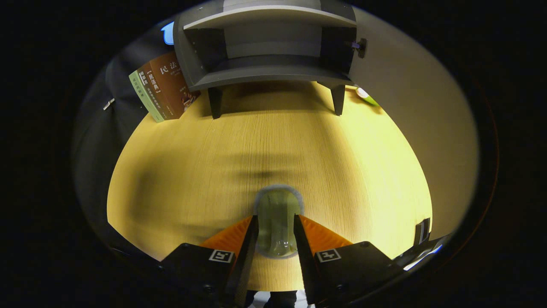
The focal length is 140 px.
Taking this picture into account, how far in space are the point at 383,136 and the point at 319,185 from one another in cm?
24.8

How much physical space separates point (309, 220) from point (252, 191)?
116 millimetres

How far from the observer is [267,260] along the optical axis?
15.5cm

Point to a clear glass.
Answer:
(277, 222)

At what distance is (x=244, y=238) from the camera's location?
0.098 m

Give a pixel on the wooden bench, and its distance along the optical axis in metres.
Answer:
[273,145], 0.269 metres

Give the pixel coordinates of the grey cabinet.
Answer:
(265, 55)

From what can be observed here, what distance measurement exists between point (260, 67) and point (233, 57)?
0.246 meters

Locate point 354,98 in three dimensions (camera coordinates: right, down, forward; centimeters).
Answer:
(25.9, -23.3, 37.3)

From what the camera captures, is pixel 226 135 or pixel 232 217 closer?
pixel 232 217

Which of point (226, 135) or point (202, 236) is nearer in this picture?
point (202, 236)

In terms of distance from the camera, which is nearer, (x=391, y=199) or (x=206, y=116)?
(x=391, y=199)

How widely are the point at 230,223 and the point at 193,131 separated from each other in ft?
0.848

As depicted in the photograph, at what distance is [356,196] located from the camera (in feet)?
0.684

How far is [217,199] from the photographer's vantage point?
0.696ft

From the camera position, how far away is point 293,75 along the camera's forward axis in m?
0.232

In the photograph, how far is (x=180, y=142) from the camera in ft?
0.932

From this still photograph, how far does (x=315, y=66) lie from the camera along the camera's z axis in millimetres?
277

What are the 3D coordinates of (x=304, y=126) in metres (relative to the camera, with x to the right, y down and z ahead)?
(0.061, -0.084, 0.297)

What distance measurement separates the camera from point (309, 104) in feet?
1.120
